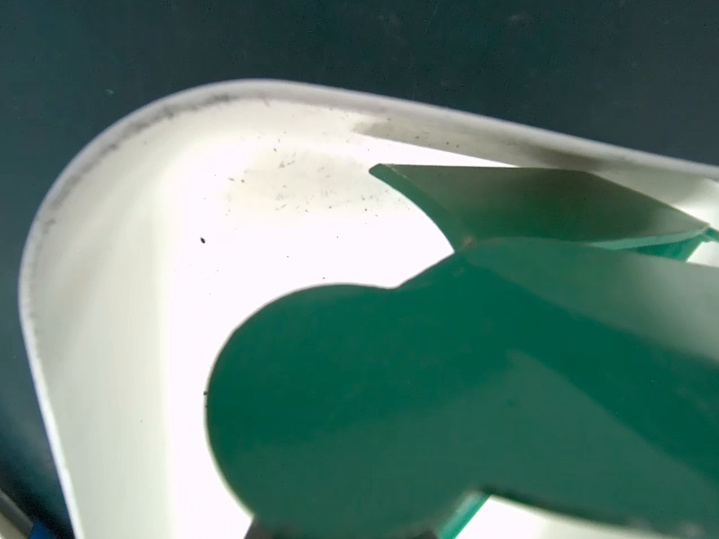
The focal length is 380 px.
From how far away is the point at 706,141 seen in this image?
6.62 inches

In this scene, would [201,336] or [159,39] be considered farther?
[201,336]

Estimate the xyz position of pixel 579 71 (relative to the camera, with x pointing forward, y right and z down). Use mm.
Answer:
(147, 80, -68)

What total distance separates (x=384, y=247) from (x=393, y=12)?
7.6 cm

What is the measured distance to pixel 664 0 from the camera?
142 millimetres

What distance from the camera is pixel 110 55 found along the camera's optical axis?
119 millimetres

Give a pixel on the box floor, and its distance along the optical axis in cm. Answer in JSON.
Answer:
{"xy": [191, 317], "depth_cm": 15.7}

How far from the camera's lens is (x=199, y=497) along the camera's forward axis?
20.1cm

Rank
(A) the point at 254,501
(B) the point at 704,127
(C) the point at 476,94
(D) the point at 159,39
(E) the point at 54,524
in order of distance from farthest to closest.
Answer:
(E) the point at 54,524 > (B) the point at 704,127 > (C) the point at 476,94 > (D) the point at 159,39 > (A) the point at 254,501

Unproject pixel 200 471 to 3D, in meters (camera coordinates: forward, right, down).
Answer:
(0.194, -0.085, 0.101)

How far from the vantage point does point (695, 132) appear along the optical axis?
0.165m

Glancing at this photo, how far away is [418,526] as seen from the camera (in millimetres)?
62

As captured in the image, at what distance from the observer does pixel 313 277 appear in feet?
0.517

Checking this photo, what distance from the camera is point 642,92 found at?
154mm

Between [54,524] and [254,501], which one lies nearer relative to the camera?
[254,501]

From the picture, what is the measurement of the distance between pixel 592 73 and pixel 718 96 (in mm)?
57

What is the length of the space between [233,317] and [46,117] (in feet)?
0.299

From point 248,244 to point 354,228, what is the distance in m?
0.042
